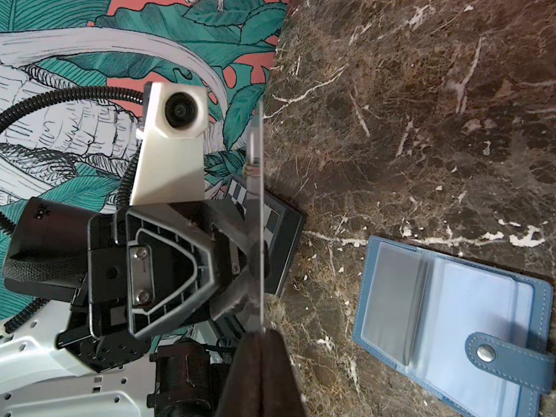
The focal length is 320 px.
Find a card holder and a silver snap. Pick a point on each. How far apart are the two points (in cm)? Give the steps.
Card holder: pixel (447, 313), depth: about 25.9 cm
Silver snap: pixel (485, 351), depth: about 21.2 cm
Gap across the image: about 0.4 cm
Depth gap = 25.9 - 21.2 = 4.7 cm
Total distance = sqrt(gap across the image^2 + depth gap^2) = sqrt(0.4^2 + 4.7^2) = 4.7 cm
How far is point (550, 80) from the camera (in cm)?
24.6
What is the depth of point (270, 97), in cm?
70.1
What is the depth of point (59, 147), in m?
0.62
